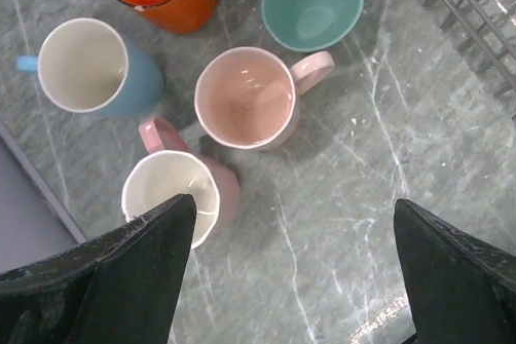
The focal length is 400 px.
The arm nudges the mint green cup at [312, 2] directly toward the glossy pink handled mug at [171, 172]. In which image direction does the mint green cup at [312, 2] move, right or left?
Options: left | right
left
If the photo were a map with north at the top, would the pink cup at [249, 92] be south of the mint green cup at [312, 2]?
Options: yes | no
yes
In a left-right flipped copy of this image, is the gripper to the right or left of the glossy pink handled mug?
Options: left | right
left
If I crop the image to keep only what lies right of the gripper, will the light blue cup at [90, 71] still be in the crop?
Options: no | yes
no
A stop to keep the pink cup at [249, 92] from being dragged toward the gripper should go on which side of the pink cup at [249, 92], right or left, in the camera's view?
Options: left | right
right
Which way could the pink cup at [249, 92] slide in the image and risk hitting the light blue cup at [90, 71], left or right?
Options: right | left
left
